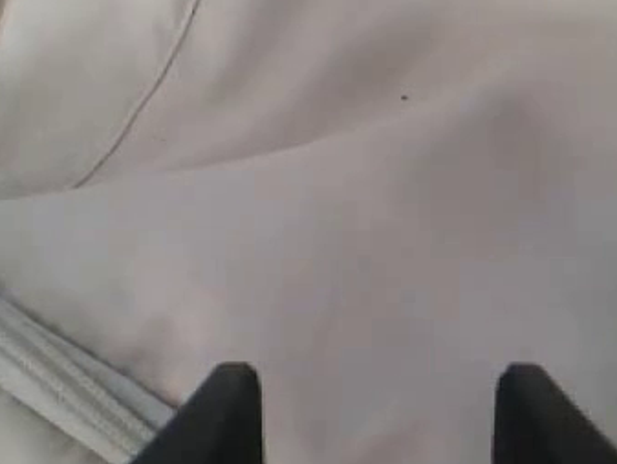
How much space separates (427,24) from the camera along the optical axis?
1.009 ft

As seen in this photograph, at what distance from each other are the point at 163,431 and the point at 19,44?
25.8 centimetres

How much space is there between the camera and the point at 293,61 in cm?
30.5

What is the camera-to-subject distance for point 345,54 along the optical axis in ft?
1.00

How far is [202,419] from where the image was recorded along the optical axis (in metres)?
0.10

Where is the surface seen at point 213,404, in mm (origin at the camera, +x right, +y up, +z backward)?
(-11, -19, -103)

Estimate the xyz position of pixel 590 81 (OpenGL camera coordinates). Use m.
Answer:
(0.094, 0.050, -0.292)

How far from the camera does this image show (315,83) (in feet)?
0.99

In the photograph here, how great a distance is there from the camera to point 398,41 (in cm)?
30.6

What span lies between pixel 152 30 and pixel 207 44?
20 mm

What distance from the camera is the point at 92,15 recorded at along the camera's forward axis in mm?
317

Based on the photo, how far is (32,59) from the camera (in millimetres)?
320

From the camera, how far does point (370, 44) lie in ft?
1.00

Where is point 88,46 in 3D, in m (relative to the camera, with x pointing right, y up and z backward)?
(-0.076, 0.064, -0.316)
